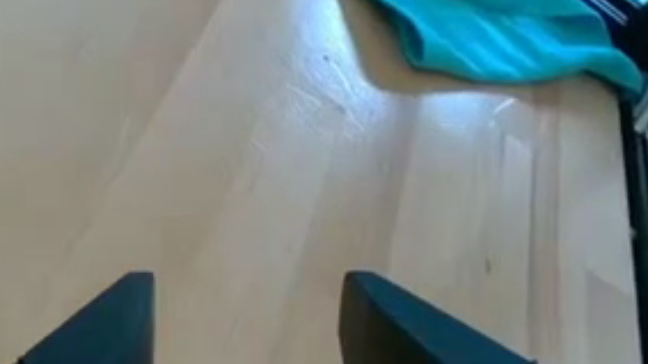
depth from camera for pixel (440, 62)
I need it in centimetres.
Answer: 52.1 centimetres
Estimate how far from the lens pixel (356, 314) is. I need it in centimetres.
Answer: 10.2 centimetres
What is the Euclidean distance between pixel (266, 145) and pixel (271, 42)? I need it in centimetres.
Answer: 7.9 centimetres
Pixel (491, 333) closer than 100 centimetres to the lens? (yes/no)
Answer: yes
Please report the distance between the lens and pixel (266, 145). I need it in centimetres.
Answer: 38.5 centimetres
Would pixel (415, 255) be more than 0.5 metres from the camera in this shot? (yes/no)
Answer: no
